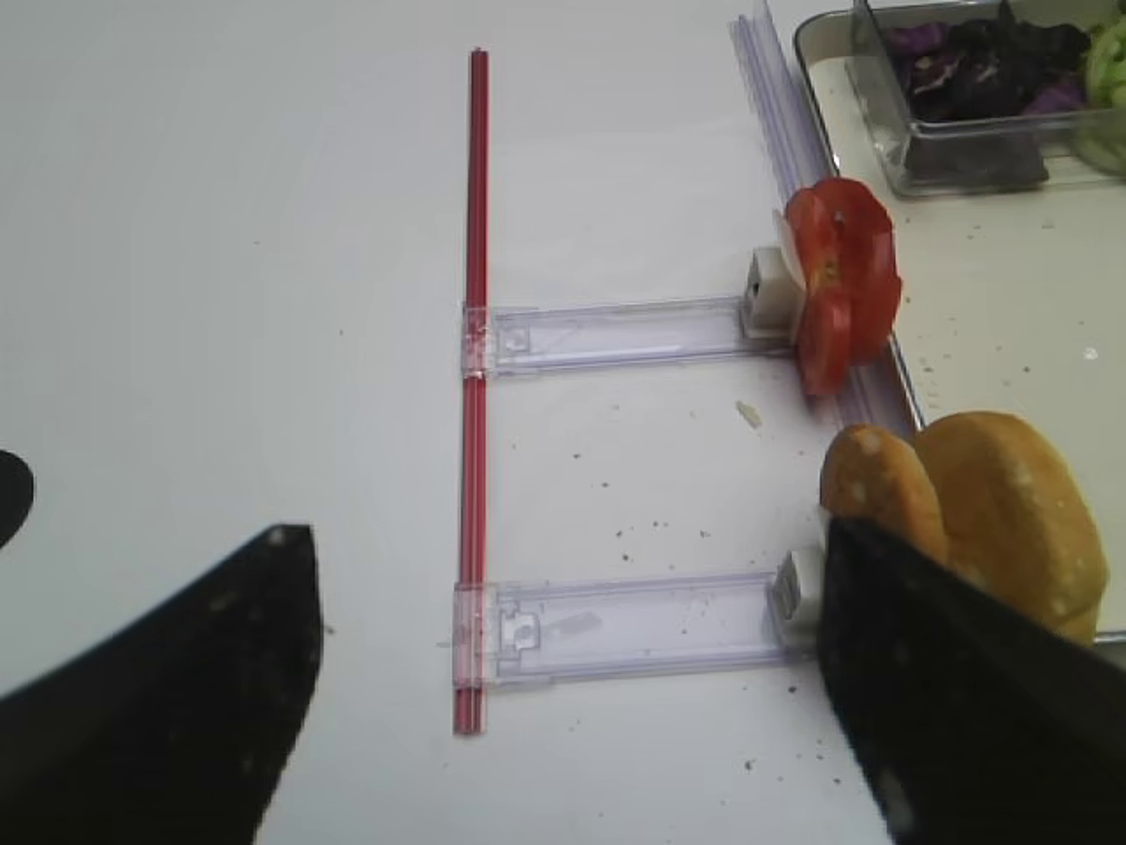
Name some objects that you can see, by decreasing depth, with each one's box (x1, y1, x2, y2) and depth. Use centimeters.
1. purple lettuce: [883, 23, 950, 58]; 47.2 cm
2. clear plastic strip: [730, 0, 830, 204]; 46.7 cm
3. purple lettuce: [910, 51, 962, 95]; 45.9 cm
4. purple lettuce: [1022, 77, 1086, 114]; 43.7 cm
5. clear plastic container: [850, 0, 1126, 195]; 43.2 cm
6. clear plastic strip: [463, 296, 792, 377]; 41.0 cm
7. white tray: [795, 12, 1126, 630]; 40.3 cm
8. white plastic block: [744, 246, 802, 331]; 37.3 cm
9. red tomato slice: [786, 178, 903, 364]; 35.9 cm
10. red tomato slice: [797, 287, 852, 396]; 34.4 cm
11. clear plastic strip: [454, 572, 811, 688]; 33.3 cm
12. red rod: [454, 49, 489, 734]; 31.7 cm
13. bread bun: [820, 426, 947, 563]; 27.7 cm
14. bread bun: [915, 412, 1108, 644]; 25.4 cm

